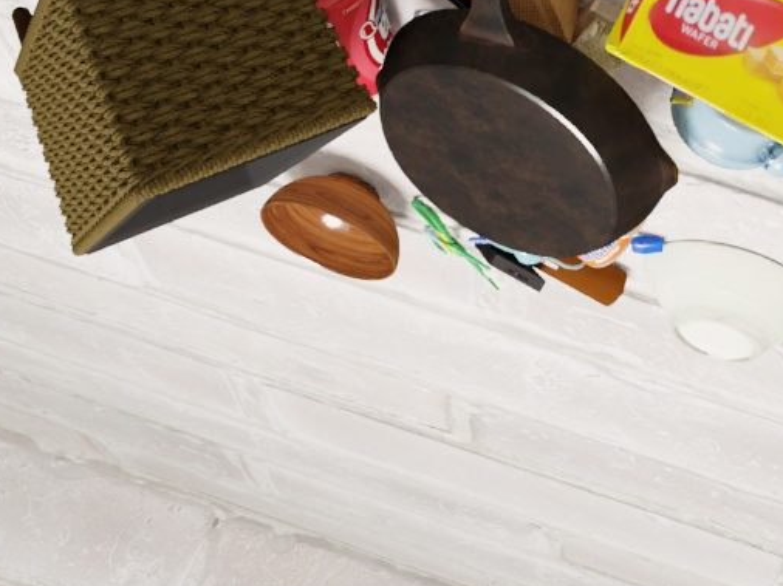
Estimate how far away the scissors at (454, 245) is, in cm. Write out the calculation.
Opposite edges: (410, 200), (493, 289)
Real span across the line of sight ≈ 12.3 cm
Apparent span = √((493 − 410)² + (289 − 200)²) = 122 px
Focal length ≈ 1420 px
Depth = focal length × real span / apparent span = 1420 × 12.3 / 122 = 143.2 cm
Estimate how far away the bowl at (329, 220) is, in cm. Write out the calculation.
Opposite edges: (267, 199), (397, 267)
Real span across the line of sight ≈ 14.8 cm
Apparent span = √((397 − 267)² + (267 − 199)²) = 147 px
Depth = focal length × real span / apparent span = 1420 × 14.8 / 147 = 143.0 cm
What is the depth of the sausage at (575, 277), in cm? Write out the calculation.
Opposite edges: (483, 254), (627, 276)
Real span across the line of sight ≈ 14.2 cm
Apparent span = √((627 − 483)² + (276 − 254)²) = 146 px
Depth = focal length × real span / apparent span = 1420 × 14.2 / 146 = 138.1 cm
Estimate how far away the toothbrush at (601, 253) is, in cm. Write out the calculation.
Opposite edges: (473, 243), (666, 241)
Real span across the line of sight ≈ 18.2 cm
Apparent span = √((666 − 473)² + (243 − 241)²) = 193 px
Depth = focal length × real span / apparent span = 1420 × 18.2 / 193 = 133.9 cm
